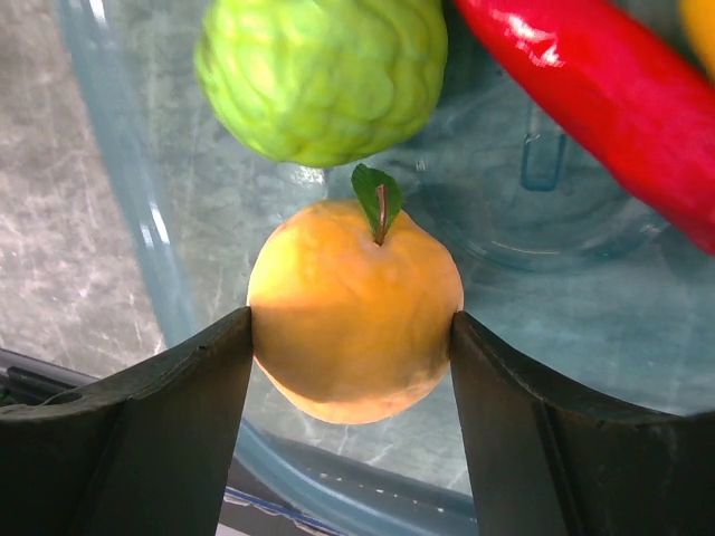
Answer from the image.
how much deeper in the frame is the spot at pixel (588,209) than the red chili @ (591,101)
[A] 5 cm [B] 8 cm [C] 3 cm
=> A
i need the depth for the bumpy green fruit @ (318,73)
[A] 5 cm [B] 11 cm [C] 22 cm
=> B
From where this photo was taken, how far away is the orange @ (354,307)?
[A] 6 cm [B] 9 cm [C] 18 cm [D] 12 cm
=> D
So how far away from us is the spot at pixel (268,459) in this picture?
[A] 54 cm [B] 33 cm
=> B
